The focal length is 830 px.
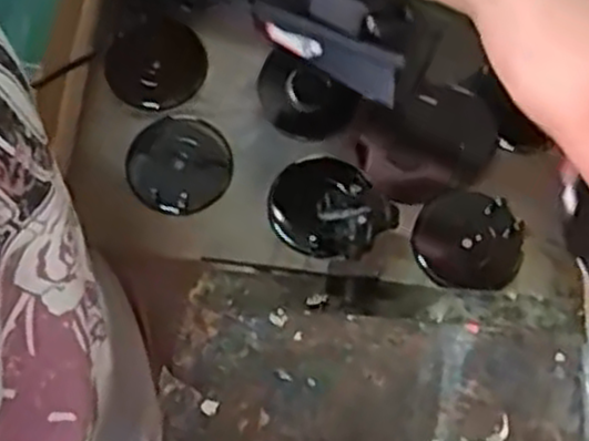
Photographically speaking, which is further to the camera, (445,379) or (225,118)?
(225,118)

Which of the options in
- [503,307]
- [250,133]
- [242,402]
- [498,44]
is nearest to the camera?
[498,44]

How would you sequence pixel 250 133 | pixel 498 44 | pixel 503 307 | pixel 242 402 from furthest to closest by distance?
1. pixel 250 133
2. pixel 503 307
3. pixel 242 402
4. pixel 498 44

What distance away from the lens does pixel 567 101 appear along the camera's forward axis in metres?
0.29

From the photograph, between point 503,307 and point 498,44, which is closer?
point 498,44

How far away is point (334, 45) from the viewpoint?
0.34m

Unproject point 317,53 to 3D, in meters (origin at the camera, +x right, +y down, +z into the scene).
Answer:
(0.009, -0.069, 0.344)

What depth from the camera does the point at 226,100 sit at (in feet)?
1.51

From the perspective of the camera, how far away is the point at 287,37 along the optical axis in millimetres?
348

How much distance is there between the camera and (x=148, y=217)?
1.432 ft

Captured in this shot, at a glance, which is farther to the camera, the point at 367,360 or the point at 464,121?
the point at 464,121

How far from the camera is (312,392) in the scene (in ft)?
1.16

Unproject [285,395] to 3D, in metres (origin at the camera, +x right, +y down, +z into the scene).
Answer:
(-0.004, 0.075, 0.353)

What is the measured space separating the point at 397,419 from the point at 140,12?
0.27 metres

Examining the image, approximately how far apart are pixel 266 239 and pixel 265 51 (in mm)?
109

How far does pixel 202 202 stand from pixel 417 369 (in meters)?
0.15

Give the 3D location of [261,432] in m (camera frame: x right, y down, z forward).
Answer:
(-0.014, 0.090, 0.347)

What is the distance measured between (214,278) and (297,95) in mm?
119

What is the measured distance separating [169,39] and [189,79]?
2.7 cm

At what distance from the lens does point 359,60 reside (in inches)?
13.22

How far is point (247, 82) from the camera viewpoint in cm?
46.1

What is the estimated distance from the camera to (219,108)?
0.46 metres

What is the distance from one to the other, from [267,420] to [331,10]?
171mm
